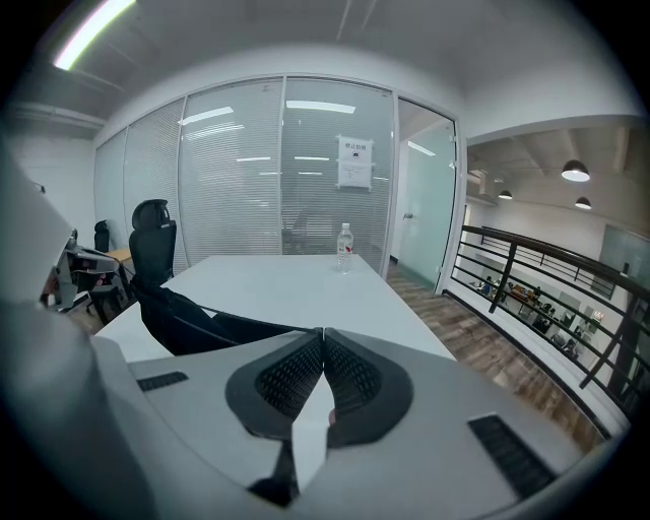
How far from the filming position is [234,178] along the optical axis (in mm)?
1152

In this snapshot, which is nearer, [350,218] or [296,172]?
[296,172]

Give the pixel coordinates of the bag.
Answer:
[187,318]

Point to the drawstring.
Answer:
(249, 326)

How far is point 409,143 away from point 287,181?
2099mm

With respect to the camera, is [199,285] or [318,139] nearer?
[199,285]

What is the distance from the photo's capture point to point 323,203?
1.319m

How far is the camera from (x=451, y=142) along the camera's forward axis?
1250 mm

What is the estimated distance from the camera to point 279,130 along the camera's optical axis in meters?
1.077

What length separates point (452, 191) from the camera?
1.415 m

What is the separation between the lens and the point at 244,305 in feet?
1.390

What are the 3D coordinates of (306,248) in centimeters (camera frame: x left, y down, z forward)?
(19.2, -6.5, 142.1)

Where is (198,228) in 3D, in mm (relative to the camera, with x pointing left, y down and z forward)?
(1251, -266, 1226)

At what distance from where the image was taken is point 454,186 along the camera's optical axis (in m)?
1.381

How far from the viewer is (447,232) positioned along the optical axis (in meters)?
1.564

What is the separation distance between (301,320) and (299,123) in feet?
4.951

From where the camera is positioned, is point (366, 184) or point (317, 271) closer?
point (317, 271)

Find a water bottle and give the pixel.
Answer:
(345, 246)

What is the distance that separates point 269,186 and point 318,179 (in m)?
0.429

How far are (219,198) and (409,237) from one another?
2534 mm
